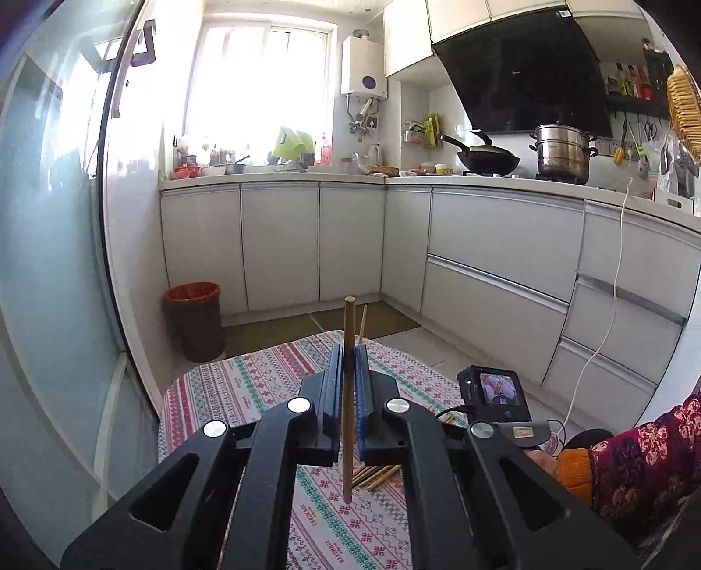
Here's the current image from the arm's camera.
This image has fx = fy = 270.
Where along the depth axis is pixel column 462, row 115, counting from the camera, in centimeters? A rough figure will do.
Around 143 cm.
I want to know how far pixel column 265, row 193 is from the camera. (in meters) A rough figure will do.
1.19 m.
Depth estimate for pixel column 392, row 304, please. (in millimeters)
The camera is 1640 mm from pixel column 392, row 304.
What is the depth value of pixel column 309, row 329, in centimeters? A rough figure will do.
About 135 cm.
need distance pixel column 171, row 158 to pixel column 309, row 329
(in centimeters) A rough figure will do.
I get 118 cm.
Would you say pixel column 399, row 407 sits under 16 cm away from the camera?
yes
